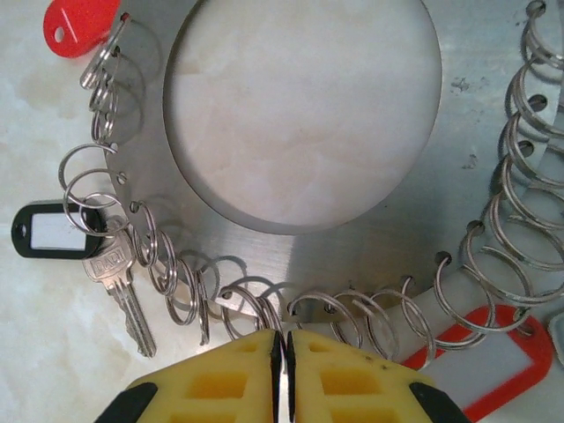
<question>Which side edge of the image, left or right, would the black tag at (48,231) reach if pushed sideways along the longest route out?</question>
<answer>right</answer>
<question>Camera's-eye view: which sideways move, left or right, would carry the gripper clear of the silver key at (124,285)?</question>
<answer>right</answer>
